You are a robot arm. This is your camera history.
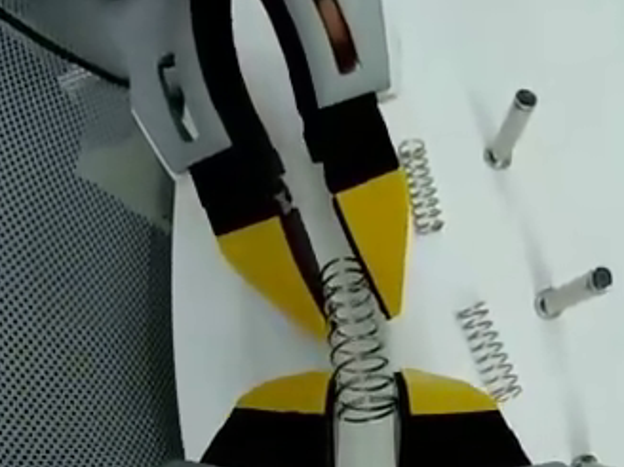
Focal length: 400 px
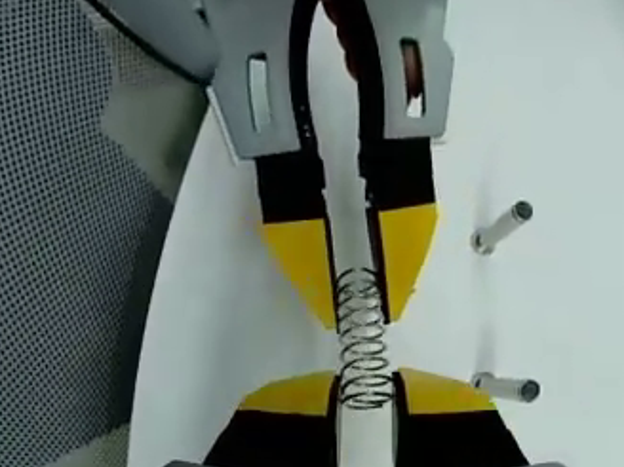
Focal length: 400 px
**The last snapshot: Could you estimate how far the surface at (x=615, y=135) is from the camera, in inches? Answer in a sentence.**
It's roughly 10.6 inches from the lens.

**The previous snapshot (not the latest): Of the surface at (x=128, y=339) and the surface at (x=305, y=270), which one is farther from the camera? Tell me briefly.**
The surface at (x=128, y=339), by depth.

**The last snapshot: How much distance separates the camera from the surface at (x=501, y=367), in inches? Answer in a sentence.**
The camera is 8.5 inches from the surface at (x=501, y=367).

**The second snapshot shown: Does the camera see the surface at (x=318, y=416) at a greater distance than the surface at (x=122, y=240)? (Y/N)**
N

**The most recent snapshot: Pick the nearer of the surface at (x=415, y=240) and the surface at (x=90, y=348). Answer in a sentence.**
The surface at (x=415, y=240) is closer to the camera.

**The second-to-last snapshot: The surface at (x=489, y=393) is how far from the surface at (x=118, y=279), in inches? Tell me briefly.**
approx 8.6 inches

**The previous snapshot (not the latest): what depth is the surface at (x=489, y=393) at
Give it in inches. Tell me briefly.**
About 6.9 inches.

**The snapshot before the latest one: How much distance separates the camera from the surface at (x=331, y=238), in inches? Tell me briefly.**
Around 8.5 inches.

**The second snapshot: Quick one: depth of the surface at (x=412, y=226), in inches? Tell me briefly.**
About 5.2 inches from the camera.

